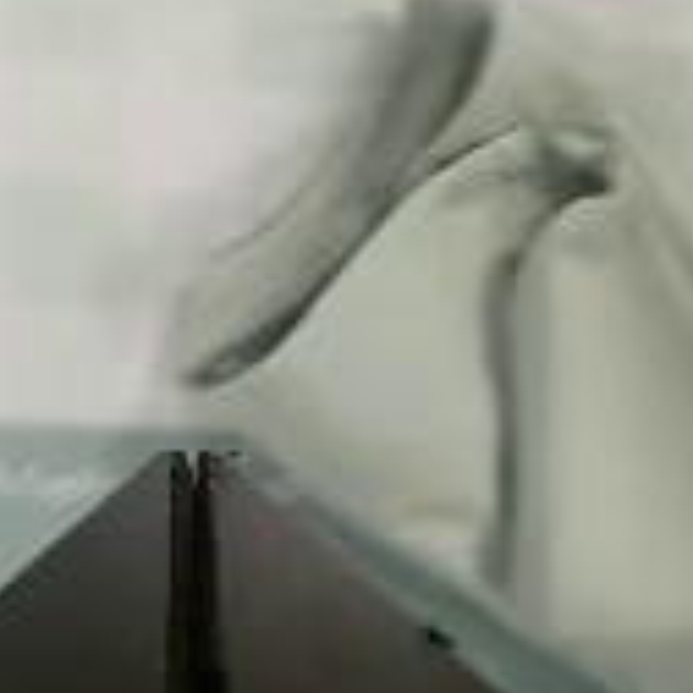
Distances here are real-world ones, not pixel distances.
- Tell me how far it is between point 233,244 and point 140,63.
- It comes to 0.064 m.
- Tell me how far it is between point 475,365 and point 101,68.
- It comes to 0.163 m.
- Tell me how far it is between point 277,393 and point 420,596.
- It comes to 0.085 m.
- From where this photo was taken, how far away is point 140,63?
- That's 0.406 m.
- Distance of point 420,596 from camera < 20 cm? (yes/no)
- no
